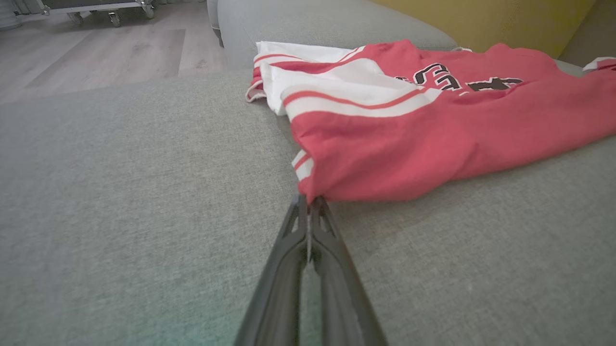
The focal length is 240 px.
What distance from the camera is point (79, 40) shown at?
5.039ft

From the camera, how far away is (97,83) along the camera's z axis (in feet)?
3.515

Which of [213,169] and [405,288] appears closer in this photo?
[405,288]

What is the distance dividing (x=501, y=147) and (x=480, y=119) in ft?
0.094

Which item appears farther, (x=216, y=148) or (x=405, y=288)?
(x=216, y=148)

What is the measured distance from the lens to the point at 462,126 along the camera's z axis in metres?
0.158

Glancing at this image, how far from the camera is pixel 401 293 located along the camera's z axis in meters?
0.095

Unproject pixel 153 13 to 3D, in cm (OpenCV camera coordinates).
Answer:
(-137.6, -152.1, 201.2)

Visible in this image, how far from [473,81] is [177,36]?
79.49 inches

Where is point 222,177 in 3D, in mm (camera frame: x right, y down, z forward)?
(-49, -3, 134)

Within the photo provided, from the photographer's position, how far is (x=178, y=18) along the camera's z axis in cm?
204.2

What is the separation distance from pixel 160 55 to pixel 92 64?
0.358 m

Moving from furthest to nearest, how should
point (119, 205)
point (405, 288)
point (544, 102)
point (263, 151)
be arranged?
point (544, 102) > point (263, 151) > point (119, 205) > point (405, 288)

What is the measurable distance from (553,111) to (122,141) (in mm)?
347

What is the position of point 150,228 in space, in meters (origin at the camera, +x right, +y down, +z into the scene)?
(-0.075, 0.022, 0.110)

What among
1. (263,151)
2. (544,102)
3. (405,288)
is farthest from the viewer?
(544,102)

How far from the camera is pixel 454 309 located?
0.092 meters

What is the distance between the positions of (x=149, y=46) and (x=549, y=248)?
198.5cm

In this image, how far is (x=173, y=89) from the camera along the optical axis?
221 millimetres

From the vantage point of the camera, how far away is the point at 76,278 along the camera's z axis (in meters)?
0.092

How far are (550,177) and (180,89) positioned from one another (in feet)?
0.994

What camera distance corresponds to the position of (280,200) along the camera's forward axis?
0.124m

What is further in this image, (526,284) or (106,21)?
(106,21)
